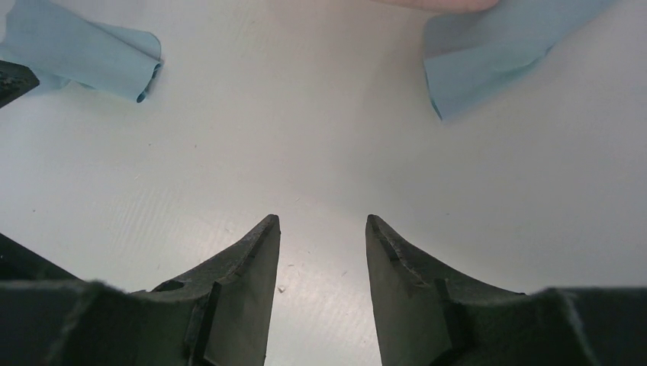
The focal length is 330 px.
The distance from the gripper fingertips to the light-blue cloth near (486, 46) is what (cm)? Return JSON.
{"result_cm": 13.0}
